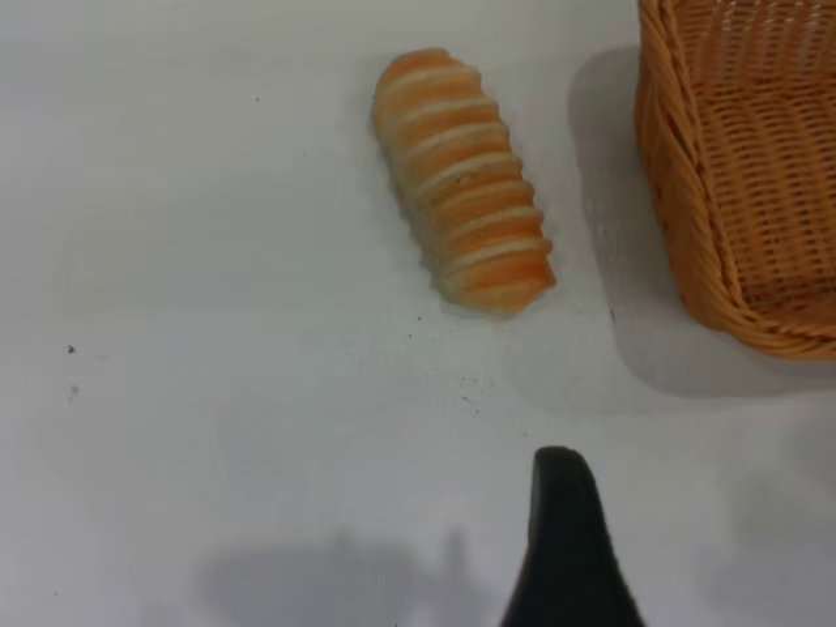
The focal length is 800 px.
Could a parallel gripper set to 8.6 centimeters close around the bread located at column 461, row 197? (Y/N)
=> Y
